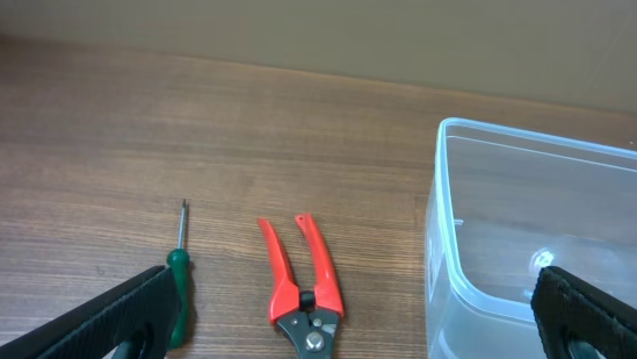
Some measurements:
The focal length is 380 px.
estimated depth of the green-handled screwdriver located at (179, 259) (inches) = 11
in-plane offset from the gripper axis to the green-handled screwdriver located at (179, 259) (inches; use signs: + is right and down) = (-5, 5)
